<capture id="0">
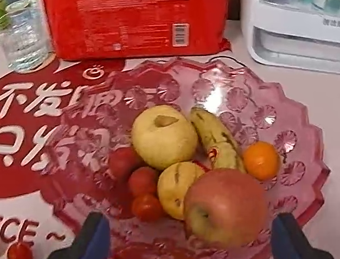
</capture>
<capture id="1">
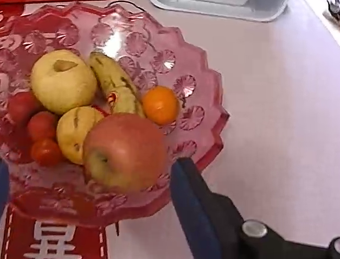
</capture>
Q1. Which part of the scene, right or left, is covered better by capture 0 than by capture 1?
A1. left

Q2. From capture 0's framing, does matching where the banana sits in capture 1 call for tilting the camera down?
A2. yes

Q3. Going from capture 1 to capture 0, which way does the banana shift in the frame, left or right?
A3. right

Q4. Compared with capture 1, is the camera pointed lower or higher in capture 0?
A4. higher

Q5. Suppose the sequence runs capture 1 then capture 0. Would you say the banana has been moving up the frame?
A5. no

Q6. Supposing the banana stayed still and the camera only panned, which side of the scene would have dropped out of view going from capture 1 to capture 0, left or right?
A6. right

